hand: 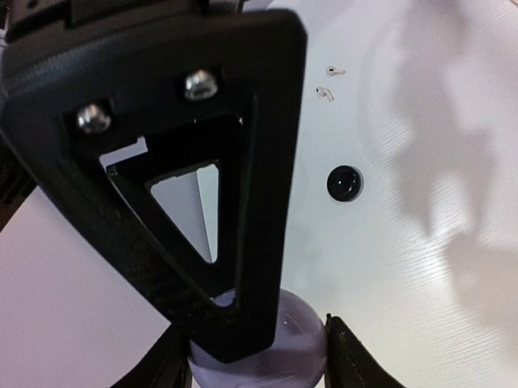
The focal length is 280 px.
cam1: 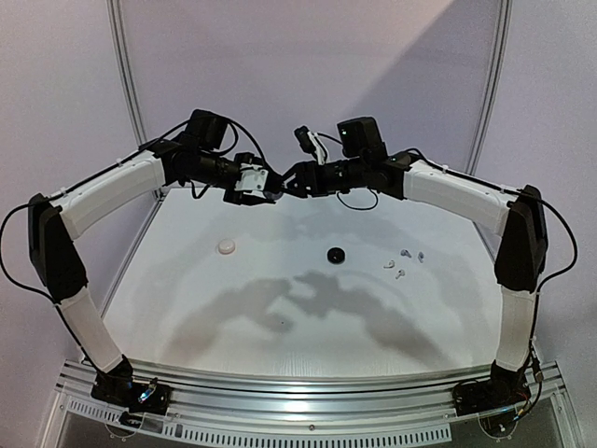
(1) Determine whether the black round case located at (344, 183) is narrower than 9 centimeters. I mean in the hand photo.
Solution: yes
